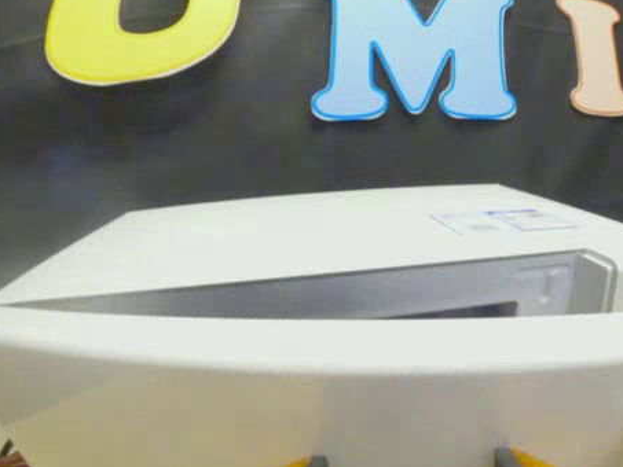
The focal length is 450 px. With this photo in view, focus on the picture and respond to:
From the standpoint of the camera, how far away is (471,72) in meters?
0.690

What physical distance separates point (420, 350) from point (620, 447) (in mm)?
94

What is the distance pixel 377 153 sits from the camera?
69.1 centimetres

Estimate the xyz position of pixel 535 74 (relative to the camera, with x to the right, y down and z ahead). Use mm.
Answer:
(399, -355, 701)

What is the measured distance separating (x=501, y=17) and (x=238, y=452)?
0.857m

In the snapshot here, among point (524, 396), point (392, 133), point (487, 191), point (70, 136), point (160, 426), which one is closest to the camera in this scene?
point (524, 396)

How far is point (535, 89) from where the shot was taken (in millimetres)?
706

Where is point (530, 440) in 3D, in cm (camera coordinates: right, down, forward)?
(7.1, 8.0, 11.9)

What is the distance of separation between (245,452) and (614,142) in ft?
3.021

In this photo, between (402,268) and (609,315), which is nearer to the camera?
(609,315)

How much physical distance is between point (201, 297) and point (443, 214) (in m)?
0.202

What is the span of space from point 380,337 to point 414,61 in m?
0.668

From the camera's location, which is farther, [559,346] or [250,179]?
[250,179]

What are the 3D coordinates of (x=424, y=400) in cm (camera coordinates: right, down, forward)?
(3.3, 5.8, 12.2)

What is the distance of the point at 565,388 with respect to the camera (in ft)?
0.376

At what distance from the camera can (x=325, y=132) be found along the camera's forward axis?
67.5cm

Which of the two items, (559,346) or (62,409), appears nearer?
(559,346)

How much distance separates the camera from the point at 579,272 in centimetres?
20.9

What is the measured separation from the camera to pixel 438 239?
0.798ft

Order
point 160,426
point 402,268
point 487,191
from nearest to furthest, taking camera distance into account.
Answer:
1. point 160,426
2. point 402,268
3. point 487,191

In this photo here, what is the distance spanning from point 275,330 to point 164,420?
0.188ft

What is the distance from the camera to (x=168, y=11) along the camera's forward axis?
0.584m

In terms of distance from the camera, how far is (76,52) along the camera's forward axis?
1.816 feet
